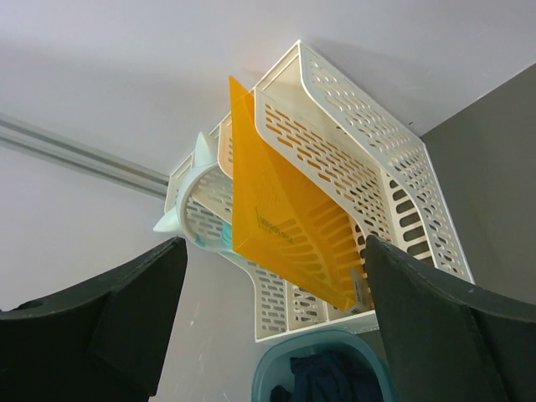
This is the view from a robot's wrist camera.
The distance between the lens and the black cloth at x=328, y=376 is 45.6 centimetres.
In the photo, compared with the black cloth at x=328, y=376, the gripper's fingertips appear higher.
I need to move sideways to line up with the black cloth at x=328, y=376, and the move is 7.8 centimetres to the right.
